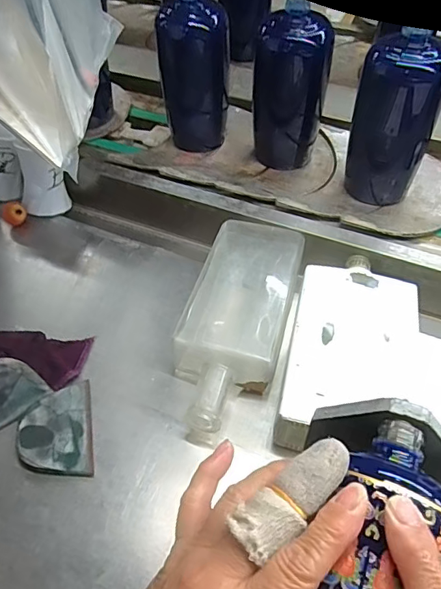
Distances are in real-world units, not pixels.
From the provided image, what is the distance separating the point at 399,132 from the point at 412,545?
1.346ft

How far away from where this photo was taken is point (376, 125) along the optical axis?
1.635 feet

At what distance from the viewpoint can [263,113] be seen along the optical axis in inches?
22.29

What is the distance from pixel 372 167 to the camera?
20.83 inches

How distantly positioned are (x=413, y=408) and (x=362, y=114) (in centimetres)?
34.8

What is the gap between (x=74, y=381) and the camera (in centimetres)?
42.9

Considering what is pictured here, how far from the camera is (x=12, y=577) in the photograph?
33.2cm

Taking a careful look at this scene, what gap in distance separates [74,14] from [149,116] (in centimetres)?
29.7

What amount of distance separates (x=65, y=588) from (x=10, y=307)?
0.273 metres

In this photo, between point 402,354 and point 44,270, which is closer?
point 402,354

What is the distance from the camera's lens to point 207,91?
58.1 centimetres

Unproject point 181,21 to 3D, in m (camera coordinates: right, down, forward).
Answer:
(-0.044, -0.301, 0.523)

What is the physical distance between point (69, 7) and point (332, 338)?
0.365 metres

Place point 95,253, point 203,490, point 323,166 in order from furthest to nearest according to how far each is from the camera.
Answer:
point 323,166 > point 95,253 > point 203,490

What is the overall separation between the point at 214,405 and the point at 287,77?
36.2 centimetres

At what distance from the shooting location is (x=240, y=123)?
2.179 ft

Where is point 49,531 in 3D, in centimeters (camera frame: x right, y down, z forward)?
(-12.4, 17.2, 35.1)

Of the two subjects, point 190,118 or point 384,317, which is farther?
point 190,118

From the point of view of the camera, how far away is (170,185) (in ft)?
1.839

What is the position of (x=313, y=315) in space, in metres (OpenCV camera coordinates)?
(0.082, 0.018, 0.426)

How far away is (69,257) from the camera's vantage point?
555mm

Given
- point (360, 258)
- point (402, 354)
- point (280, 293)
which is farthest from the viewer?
point (360, 258)

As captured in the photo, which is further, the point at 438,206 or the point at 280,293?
the point at 438,206
